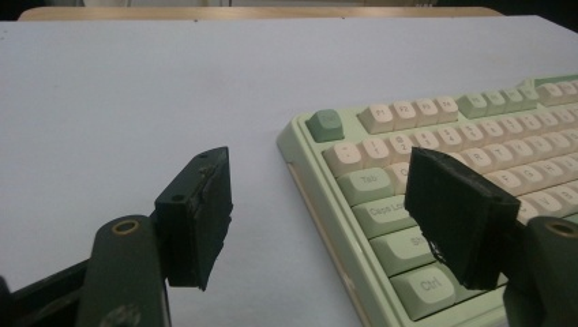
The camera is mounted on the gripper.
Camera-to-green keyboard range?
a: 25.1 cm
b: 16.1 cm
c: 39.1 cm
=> b
